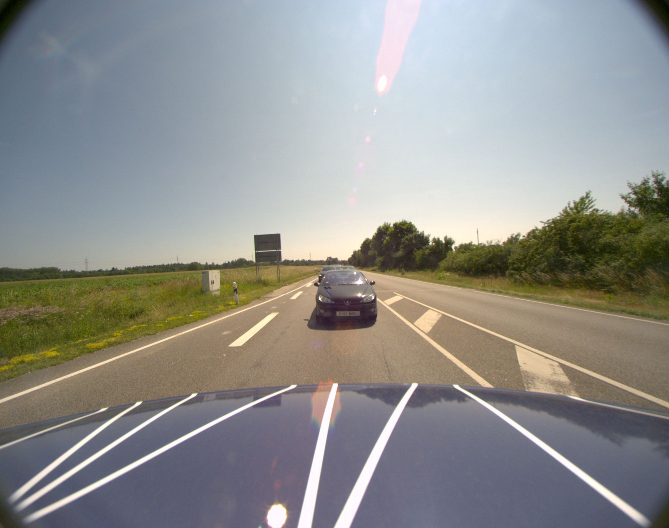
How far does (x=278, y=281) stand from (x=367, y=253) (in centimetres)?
5674

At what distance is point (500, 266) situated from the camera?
1894cm

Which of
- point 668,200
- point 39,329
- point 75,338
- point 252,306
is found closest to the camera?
point 75,338

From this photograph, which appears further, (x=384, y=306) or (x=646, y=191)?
(x=646, y=191)

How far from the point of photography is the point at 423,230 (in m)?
38.6

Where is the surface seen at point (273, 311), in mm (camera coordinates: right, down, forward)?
(-2329, 1677, 8784)

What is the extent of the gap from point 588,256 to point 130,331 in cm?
1986

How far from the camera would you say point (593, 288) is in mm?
11286

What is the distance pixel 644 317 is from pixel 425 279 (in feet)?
49.8

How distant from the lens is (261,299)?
12.1m

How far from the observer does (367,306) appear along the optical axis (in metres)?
6.06

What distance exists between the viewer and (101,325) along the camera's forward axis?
6.45 meters

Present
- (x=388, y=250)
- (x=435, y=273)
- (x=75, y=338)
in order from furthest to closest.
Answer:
(x=388, y=250)
(x=435, y=273)
(x=75, y=338)

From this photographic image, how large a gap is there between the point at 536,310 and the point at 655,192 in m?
13.8

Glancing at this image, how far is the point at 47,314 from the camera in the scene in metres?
7.53

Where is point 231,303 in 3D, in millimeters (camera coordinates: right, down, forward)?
(-5033, 1758, 11342)

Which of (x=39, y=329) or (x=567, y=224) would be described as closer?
(x=39, y=329)

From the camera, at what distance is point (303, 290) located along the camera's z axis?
15.3 metres

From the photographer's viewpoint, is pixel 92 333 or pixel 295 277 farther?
pixel 295 277

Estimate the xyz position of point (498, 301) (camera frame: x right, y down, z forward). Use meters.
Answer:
(6.59, 1.41, 9.50)

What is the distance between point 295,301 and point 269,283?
848 cm

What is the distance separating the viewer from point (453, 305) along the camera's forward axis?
8.87 m

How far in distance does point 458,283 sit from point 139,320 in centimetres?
1787
